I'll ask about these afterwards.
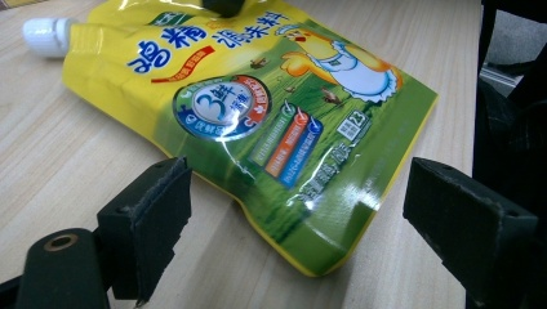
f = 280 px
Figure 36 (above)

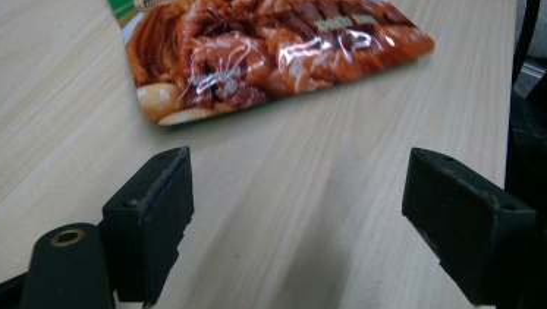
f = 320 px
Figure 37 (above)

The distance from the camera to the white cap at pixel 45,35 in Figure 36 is 146 mm.
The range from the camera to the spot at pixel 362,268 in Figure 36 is 121 mm.
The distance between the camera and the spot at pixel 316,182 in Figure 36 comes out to 117 mm.
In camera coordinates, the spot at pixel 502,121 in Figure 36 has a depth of 246 mm.
